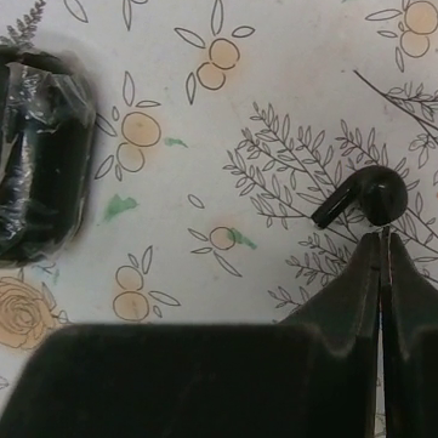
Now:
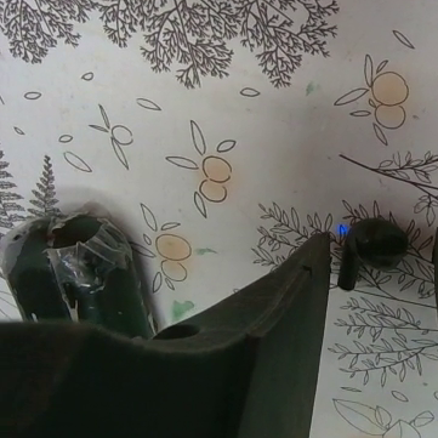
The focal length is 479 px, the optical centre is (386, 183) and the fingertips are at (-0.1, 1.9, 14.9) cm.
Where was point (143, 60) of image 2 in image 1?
out of view
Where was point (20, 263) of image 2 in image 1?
out of view
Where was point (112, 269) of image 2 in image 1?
[72, 117]
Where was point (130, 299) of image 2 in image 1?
[75, 163]
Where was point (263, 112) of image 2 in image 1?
[294, 7]
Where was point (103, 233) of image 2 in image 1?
[76, 79]
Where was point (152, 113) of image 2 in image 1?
out of view
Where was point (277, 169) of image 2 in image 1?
[286, 69]
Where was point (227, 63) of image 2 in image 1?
out of view
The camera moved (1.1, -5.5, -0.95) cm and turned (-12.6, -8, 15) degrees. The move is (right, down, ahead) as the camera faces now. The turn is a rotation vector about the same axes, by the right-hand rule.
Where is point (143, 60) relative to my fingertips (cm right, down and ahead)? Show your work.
In image 1: out of view, so can't triangulate
Estimated depth ≈ 13.8 cm
Right of the camera = (x - centre x) × depth / focal length = (143 - 386) × 13.8 / 479 = -7.0 cm
Down from the camera = (y - centre y) × depth / focal length = (60 - 183) × 13.8 / 479 = -3.5 cm
Offset = (right, down, depth) - fingertips = (-7.0, -3.5, 13.8) - (-0.1, 1.9, 14.9) = (-6.9, -5.4, -1.1) cm
Is that point where the fingertips would close? no
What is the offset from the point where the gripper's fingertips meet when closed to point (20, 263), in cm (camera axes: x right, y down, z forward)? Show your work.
In image 1: out of view, so can't triangulate
Estimated depth ≈ 14.5 cm
Right of the camera ≈ -11.3 cm
Down from the camera ≈ 2.5 cm
Offset = (right, down, depth) - fingertips = (-11.3, 2.5, 14.5) - (-0.1, 1.9, 14.9) = (-11.2, 0.6, -0.4) cm
Is that point where the fingertips would close? no
